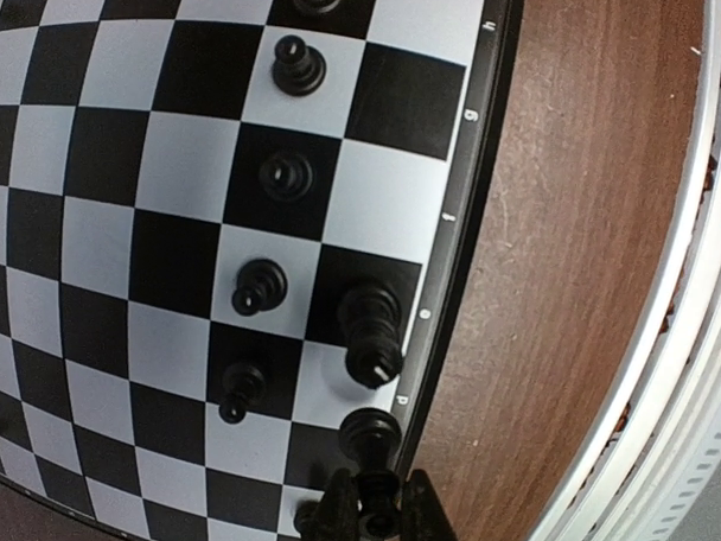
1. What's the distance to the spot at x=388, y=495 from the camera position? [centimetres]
8.4 cm.
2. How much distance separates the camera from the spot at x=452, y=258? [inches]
Maybe 4.8 in.
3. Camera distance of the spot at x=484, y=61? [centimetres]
About 10.8 cm from the camera.
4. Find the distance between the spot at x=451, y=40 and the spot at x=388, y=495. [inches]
About 5.0 in.
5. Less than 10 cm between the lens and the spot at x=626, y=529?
No.
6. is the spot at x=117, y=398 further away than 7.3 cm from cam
Yes.
